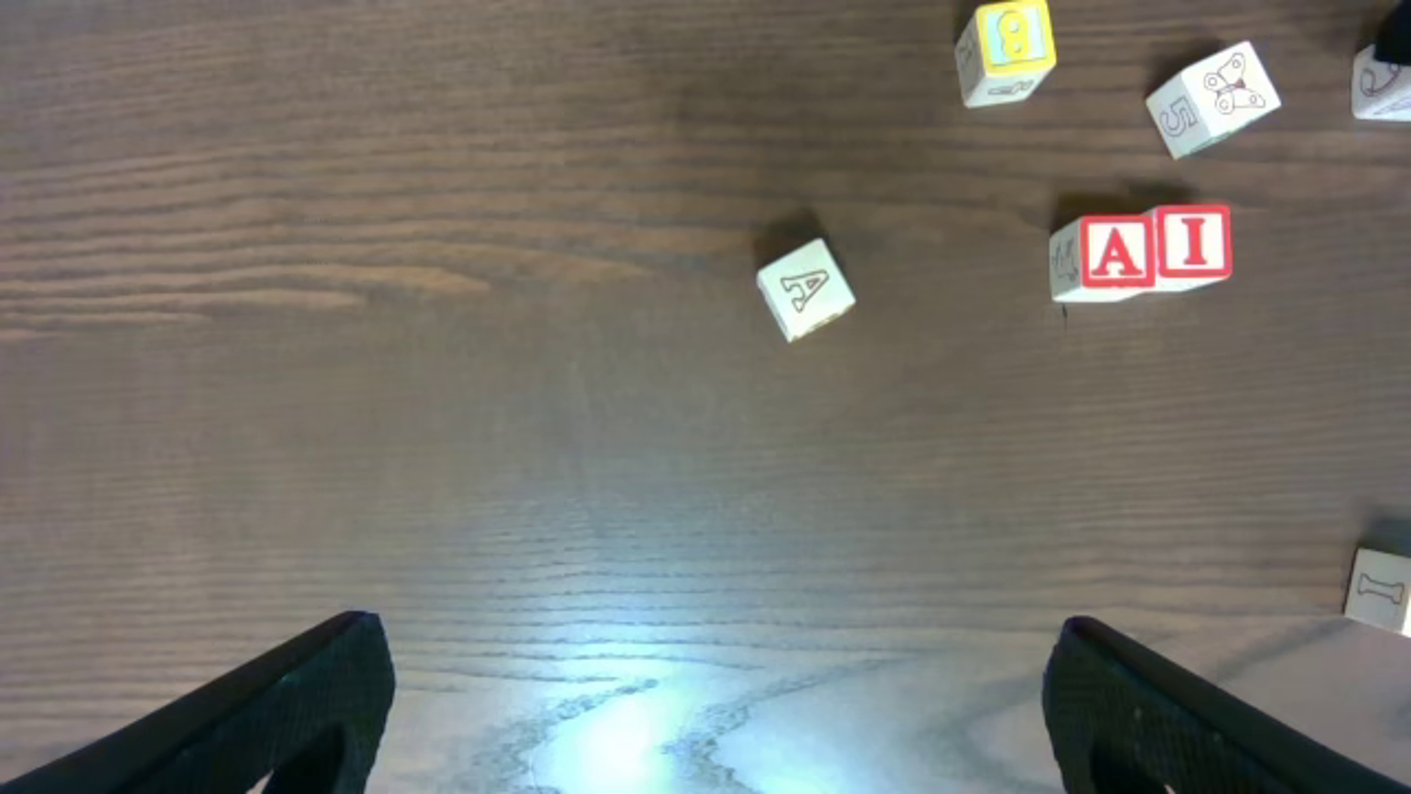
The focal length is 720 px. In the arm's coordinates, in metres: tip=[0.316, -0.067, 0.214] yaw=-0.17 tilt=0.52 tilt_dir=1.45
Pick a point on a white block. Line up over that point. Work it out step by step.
White block: pixel (1379, 585)
Spot straight below the gripper: (721, 504)
Offset right in the image ≈ 0.270 m
Offset up in the image ≈ -0.029 m
Image right, in the arm's axes = (cos(yaw), sin(yaw)) = (cos(-0.17), sin(-0.17)) = (0.986, -0.169)
Image up, in the arm's axes = (-sin(yaw), cos(yaw)) = (0.169, 0.986)
Move = offset right × image right + offset up × image up = 0.270 × (0.986, -0.169) + (-0.029) × (0.169, 0.986) = (0.261, -0.074) m
Goal = tip + move = (0.316, -0.067) + (0.261, -0.074) = (0.577, -0.141) m
Distance to move = √(0.261² + (-0.074)²) = 0.271 m
Already lined up (within 0.02 m)? 0.271 ≥ 0.02, so no
